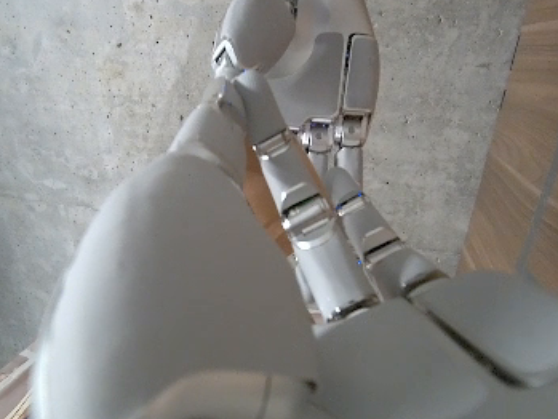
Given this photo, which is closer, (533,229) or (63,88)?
(533,229)

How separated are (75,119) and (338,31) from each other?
0.776 meters

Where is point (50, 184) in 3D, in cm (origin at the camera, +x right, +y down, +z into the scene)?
(-62.0, -6.2, 89.6)

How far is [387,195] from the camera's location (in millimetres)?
739

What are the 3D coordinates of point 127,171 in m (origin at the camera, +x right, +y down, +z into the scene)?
(-0.375, -0.084, 0.840)

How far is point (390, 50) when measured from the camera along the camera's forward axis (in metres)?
0.663

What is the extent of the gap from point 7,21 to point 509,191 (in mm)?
1048

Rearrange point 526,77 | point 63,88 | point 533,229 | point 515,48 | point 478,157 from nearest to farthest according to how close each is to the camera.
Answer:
1. point 533,229
2. point 526,77
3. point 515,48
4. point 478,157
5. point 63,88

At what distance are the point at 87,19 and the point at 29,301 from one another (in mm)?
835

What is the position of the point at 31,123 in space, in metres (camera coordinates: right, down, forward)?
(-0.632, -0.201, 0.847)

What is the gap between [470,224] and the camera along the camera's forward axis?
2.328 ft

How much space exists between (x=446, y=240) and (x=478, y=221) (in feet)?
0.273

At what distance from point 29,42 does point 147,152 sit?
1.171 feet

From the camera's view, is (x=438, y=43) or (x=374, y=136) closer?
(x=438, y=43)

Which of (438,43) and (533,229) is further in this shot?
(438,43)

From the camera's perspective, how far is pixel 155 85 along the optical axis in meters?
0.760

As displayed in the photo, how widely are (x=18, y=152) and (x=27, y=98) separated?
14.8 cm

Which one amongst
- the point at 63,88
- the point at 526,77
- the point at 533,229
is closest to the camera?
the point at 533,229

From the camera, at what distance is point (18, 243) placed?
990 millimetres

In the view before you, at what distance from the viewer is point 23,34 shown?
77.8 centimetres

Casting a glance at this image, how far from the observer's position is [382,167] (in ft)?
2.377

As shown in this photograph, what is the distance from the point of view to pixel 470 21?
630mm

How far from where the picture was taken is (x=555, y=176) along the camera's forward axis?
452mm
